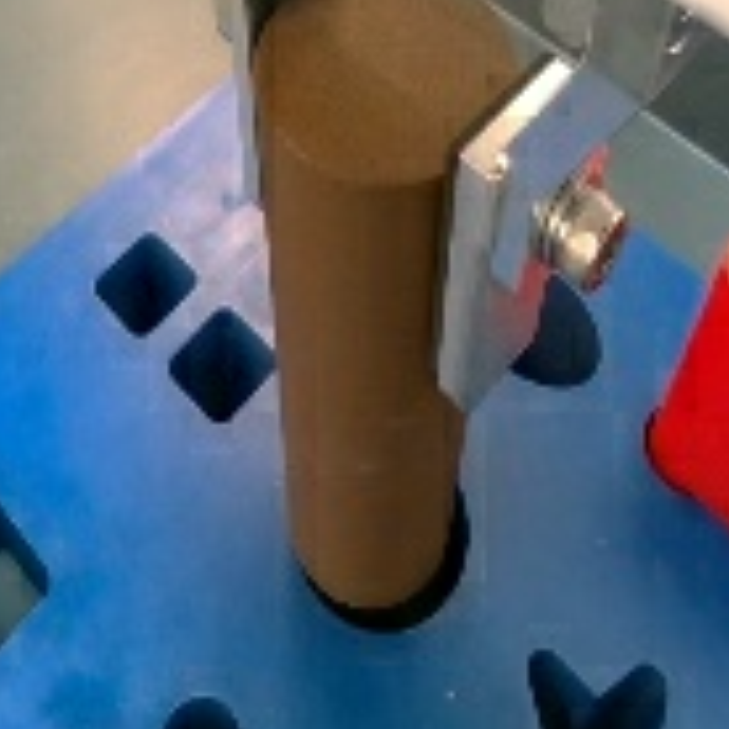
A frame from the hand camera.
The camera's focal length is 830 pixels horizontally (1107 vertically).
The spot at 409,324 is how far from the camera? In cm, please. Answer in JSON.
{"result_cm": 13.0}
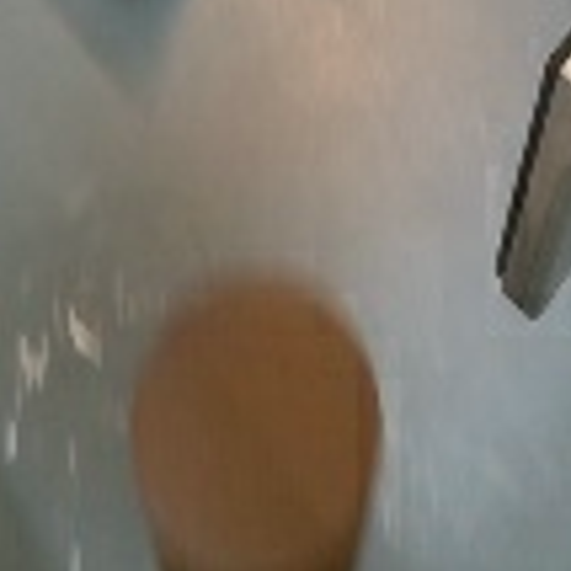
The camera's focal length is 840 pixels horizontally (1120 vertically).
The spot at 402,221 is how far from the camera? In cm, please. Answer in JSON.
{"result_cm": 26.4}
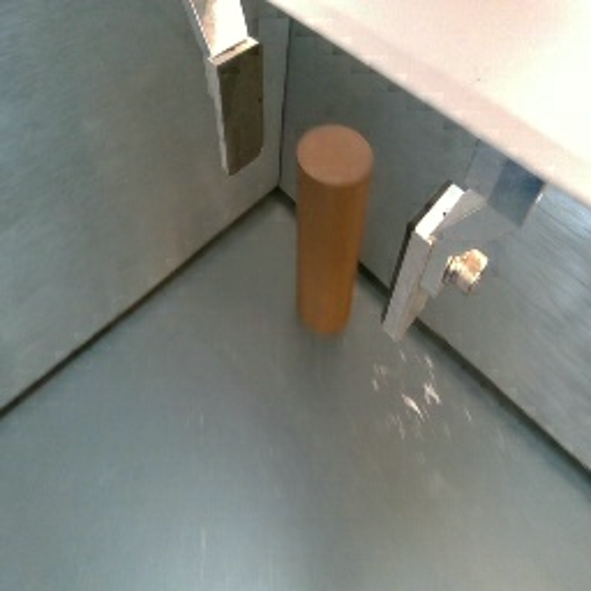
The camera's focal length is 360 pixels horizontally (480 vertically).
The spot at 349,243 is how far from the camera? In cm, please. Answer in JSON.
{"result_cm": 20.6}
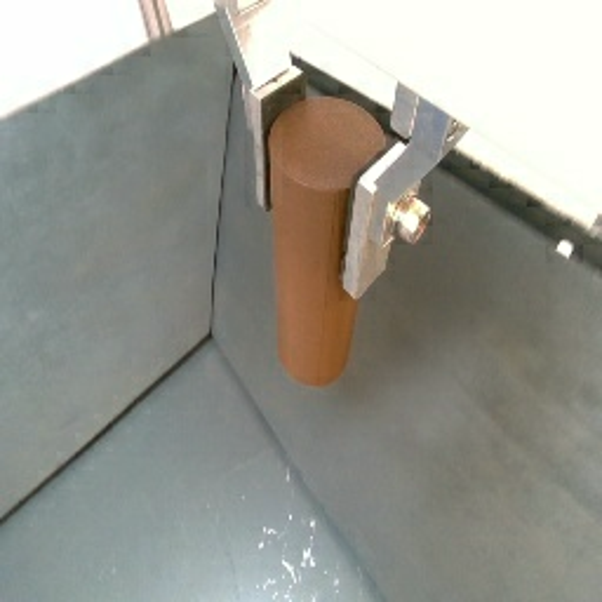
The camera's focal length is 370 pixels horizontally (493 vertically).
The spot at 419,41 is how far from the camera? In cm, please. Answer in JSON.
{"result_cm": 7.1}
